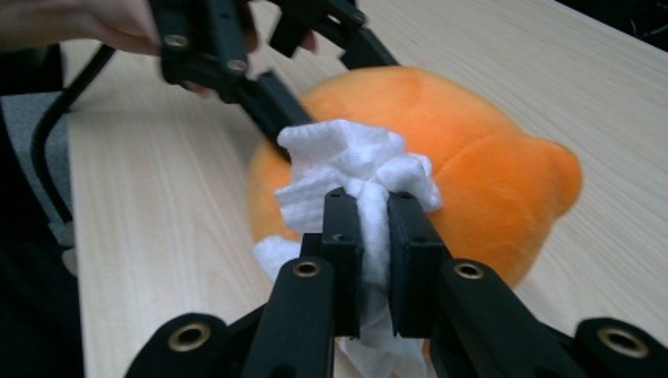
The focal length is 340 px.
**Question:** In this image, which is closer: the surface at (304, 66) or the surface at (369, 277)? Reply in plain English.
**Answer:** That would be the surface at (369, 277).

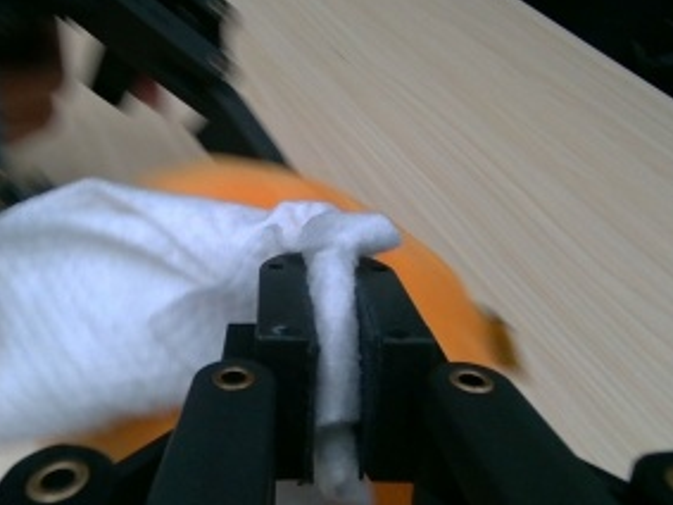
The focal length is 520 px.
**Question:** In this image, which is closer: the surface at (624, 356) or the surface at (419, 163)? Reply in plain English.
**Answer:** That would be the surface at (624, 356).

